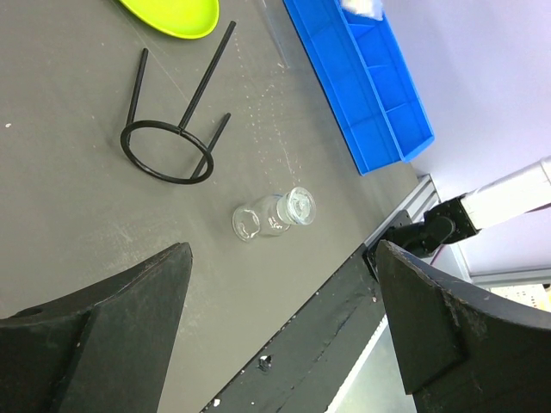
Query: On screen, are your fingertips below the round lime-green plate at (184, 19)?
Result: Yes.
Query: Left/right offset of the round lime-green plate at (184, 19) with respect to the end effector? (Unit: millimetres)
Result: Just about 117 mm to the left.
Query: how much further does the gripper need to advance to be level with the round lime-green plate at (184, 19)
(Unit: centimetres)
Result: The round lime-green plate at (184, 19) is 34.0 cm ahead.
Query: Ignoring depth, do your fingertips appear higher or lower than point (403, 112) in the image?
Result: The fingertips are lower in the image.
